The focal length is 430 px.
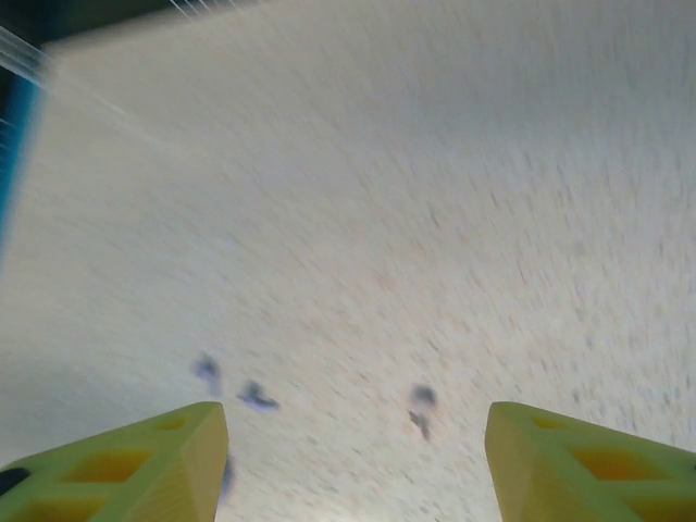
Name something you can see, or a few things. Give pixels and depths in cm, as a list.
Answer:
- speckled table (435, 163): 34.2 cm

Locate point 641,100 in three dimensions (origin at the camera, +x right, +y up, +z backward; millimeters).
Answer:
(200, 113, -289)

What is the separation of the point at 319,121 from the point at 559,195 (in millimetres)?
220

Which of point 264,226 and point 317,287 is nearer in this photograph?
point 317,287

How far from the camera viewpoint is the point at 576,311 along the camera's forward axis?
0.280 m

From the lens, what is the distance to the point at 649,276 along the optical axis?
0.875ft

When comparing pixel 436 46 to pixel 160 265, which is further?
pixel 160 265

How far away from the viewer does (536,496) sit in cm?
7.0

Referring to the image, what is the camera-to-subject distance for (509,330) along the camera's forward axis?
0.294 metres

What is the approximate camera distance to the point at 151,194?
1.554ft

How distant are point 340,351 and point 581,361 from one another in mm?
171

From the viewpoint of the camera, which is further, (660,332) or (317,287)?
(317,287)

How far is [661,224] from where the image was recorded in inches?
10.62

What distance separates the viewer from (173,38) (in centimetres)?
51.5

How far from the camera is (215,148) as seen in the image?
44.7 cm

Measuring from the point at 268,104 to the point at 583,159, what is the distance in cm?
29.3

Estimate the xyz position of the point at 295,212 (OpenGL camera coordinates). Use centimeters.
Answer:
(-4.9, 4.8, -38.8)

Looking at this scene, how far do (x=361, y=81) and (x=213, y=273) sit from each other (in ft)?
0.750
